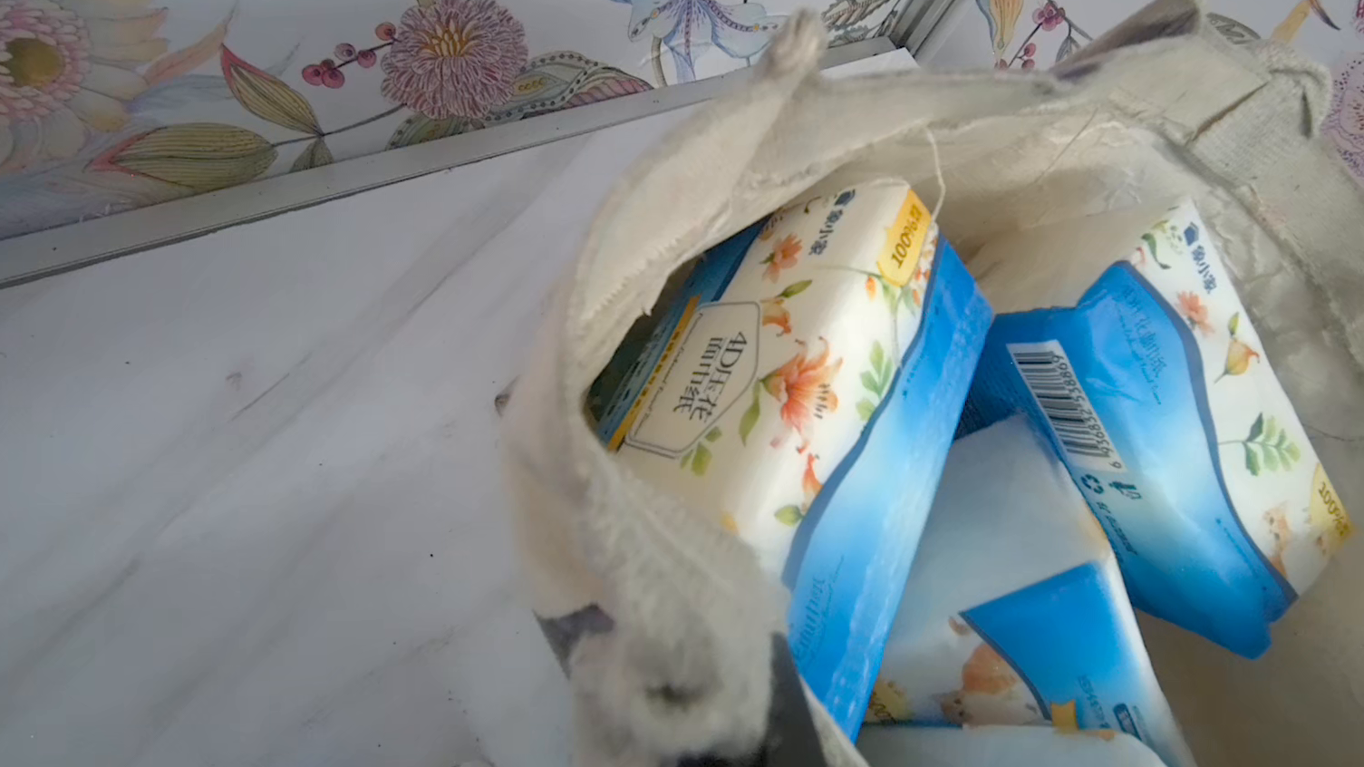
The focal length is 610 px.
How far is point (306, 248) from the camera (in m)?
0.326
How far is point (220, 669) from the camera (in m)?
0.249
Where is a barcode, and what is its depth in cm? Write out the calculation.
Position in the image: (1043, 364)
Opposite edges: (1032, 344), (1096, 466)
Span in the image = √((1096 − 1032)² + (466 − 344)²) = 138 px
Actual span ≈ 4.1 cm
Depth = focal length × actual span ÷ span in the image = 610 × 4.1 ÷ 138 = 18.1 cm
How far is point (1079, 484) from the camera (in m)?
0.189
